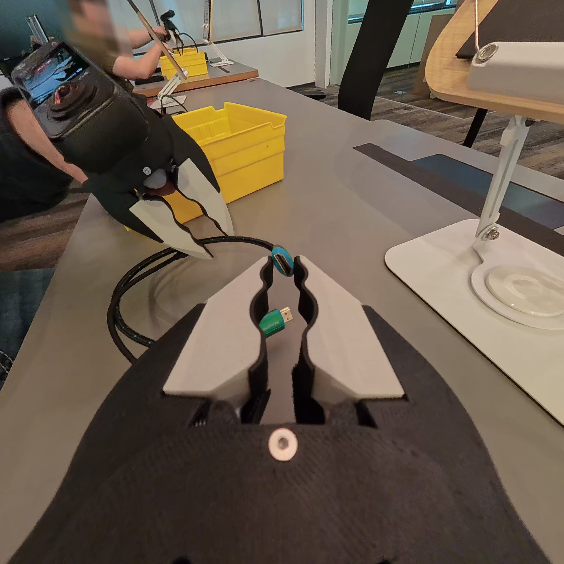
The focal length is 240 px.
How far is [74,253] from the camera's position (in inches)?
14.14

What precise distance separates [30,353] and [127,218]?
18.2 centimetres

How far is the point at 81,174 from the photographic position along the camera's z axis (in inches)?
7.94

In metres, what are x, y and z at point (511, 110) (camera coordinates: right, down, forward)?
(0.155, -0.116, 0.160)

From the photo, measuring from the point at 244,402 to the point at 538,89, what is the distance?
23.3cm

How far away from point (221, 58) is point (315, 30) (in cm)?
357.3

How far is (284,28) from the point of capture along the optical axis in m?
3.943

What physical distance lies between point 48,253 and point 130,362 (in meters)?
2.055

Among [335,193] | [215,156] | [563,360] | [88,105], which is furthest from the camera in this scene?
[335,193]

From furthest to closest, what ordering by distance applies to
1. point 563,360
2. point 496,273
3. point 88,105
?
point 496,273 > point 563,360 > point 88,105

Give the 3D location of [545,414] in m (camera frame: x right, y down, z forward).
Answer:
(0.187, 0.094, 0.168)

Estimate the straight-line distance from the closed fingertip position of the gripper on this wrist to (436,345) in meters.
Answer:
0.165

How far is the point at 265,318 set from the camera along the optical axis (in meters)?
0.202

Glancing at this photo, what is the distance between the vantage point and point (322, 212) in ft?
1.222

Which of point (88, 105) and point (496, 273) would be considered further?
point (496, 273)

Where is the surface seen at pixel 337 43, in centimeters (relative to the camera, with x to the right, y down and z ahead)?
(93.9, -407.5, 403.6)

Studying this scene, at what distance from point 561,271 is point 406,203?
18.9cm

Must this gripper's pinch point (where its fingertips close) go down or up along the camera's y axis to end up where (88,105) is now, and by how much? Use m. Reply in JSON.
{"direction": "up", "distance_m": 0.064}

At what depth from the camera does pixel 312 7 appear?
12.686ft

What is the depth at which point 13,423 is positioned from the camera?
7.81 inches

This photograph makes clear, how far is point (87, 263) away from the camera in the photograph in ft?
1.113

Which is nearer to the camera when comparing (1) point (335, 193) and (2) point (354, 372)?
(2) point (354, 372)

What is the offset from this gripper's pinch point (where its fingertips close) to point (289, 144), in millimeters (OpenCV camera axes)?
(19, -331, 442)

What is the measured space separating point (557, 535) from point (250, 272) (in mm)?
221

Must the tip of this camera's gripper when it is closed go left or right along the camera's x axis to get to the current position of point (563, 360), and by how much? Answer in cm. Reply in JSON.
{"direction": "right", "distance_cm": 22.2}

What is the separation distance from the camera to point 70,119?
105 millimetres

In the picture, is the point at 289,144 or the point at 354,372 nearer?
the point at 354,372
